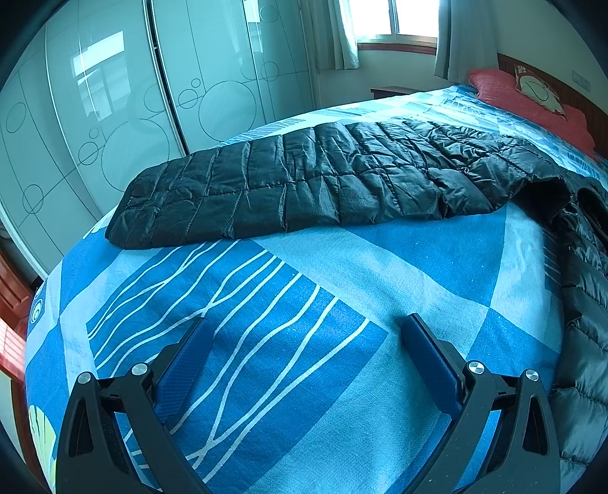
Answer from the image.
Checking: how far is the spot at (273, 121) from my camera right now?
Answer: 1.867 m
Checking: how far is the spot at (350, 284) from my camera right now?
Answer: 0.116 m
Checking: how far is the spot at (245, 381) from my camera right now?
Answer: 0.088 m
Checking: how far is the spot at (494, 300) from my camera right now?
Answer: 0.094 m
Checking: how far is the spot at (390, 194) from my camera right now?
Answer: 0.143 m
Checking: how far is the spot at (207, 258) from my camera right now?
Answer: 0.143 m
